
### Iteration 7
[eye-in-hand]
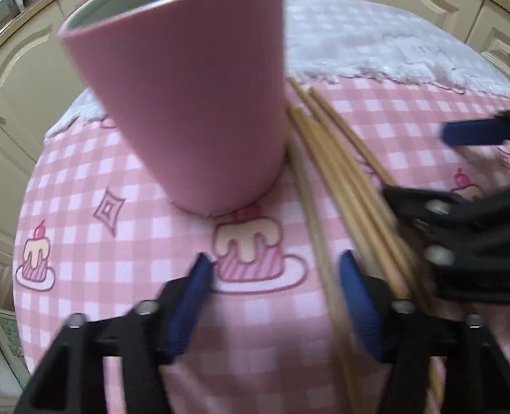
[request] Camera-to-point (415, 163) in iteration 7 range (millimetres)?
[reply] Along the camera's viewing axis, point (415, 163) in iteration 7 is 140 mm out.
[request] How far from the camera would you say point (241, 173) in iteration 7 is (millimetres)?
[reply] Along the camera's viewing axis, point (241, 173) in iteration 7 is 111 mm out.

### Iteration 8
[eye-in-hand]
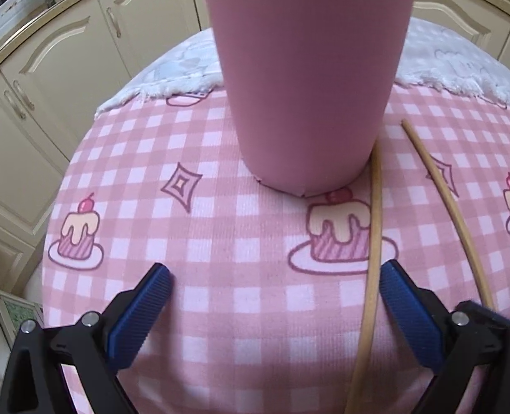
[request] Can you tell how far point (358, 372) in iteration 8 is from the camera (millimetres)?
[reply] The distance from the camera to point (358, 372) in iteration 8 is 90 mm.
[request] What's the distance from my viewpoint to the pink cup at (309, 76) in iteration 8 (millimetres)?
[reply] The pink cup at (309, 76) in iteration 8 lies at roughly 71 mm from the camera.
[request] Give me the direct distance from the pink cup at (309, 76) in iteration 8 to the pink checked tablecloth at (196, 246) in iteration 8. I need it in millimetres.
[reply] From the pink cup at (309, 76) in iteration 8 to the pink checked tablecloth at (196, 246) in iteration 8 it is 94 mm.
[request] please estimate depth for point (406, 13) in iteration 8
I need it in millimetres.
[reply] The scene depth at point (406, 13) in iteration 8 is 53 mm.
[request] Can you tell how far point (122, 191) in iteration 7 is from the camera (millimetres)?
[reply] Point (122, 191) in iteration 7 sits 148 mm from the camera.
